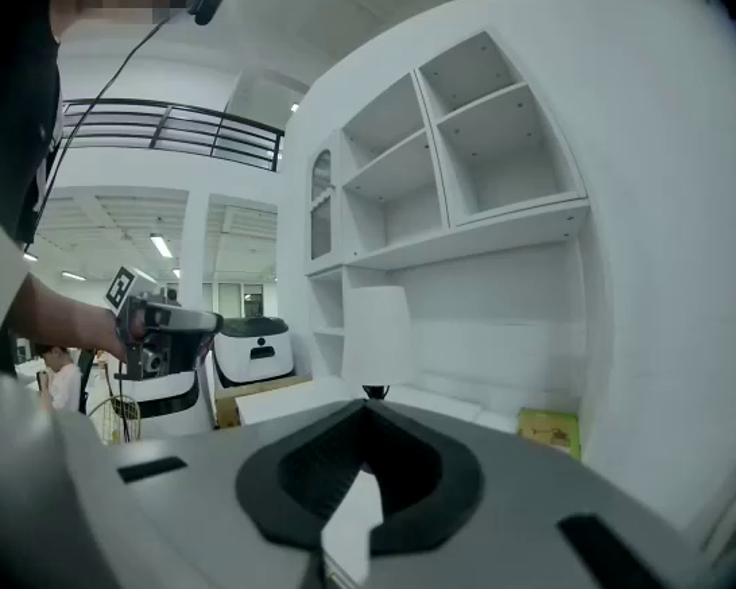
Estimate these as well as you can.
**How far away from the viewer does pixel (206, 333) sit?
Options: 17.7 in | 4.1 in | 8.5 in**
8.5 in

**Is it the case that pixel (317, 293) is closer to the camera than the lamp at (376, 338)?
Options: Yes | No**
No

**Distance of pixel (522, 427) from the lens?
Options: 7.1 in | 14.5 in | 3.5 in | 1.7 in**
14.5 in

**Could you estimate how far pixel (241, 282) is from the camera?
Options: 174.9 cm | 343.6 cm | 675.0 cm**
343.6 cm

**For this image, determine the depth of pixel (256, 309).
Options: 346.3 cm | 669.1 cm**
346.3 cm

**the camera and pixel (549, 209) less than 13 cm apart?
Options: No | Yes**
No

